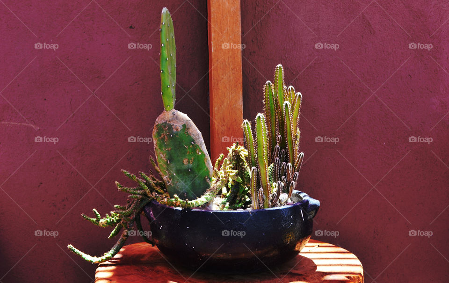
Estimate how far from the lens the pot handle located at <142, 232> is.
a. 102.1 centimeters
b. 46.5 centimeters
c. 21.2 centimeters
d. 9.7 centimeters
a
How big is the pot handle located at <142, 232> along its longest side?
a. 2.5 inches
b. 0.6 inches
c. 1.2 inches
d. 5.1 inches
a
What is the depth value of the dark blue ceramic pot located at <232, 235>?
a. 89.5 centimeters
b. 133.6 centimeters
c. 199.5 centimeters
a
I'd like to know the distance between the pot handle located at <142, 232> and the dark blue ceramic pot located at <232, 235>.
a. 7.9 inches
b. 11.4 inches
a
